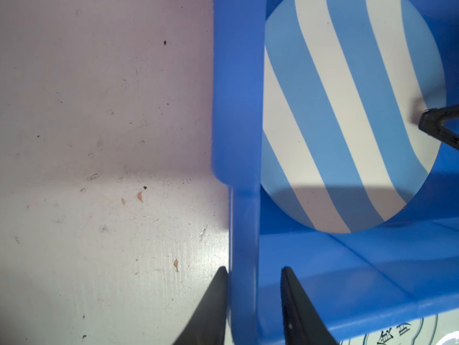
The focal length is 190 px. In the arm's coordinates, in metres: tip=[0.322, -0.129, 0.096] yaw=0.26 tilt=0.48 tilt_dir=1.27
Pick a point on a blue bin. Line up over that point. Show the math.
Blue bin: pixel (446, 256)
Going straight down, the gripper lands at: (253, 281)
Error right in the image: about 0.166 m
Error up in the image: about -0.019 m (measured in the arm's xy plane; from this camera angle, the point appears above the landing spot)
Image right, in the arm's axes = (cos(yaw), sin(yaw)) = (cos(0.26), sin(0.26)) = (0.966, 0.257)
Image up, in the arm's axes = (-sin(yaw), cos(yaw)) = (-0.257, 0.966)
Move = error right * image right + error up * image up = 0.166 * (0.966, 0.257) + (-0.019) * (-0.257, 0.966) = (0.165, 0.024) m
Goal = tip + move = (0.322, -0.129) + (0.165, 0.024) = (0.487, -0.105) m
Length of the move = sqrt(0.165^2 + 0.024^2) = 0.167 m
Lined up to begin with (within 0.02 m)? 0.167 >= 0.02, so no
